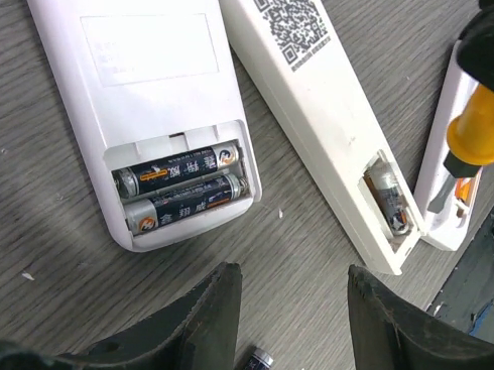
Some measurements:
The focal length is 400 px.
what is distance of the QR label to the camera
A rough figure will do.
Around 15 cm.
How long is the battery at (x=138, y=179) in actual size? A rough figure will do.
It's about 4 cm long.
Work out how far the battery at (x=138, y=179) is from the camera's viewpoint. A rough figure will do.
I'd estimate 12 cm.
